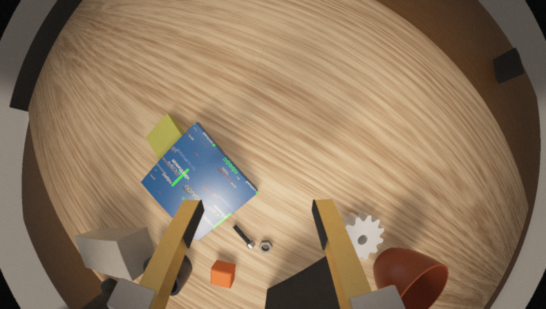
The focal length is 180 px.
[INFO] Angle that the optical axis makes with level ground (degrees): 86
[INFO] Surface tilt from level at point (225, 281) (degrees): 0
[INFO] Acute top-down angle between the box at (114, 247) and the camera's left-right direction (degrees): 12
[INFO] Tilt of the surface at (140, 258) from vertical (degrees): 0
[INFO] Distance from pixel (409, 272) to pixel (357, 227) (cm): 7.3
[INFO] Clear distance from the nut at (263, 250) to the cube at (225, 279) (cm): 3.8
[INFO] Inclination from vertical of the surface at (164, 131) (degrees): 90
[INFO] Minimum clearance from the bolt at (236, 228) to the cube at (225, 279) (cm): 3.0
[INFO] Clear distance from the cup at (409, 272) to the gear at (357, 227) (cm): 1.7
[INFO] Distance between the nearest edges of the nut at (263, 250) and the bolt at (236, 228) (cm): 0.5
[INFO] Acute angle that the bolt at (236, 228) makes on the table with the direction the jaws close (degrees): 52
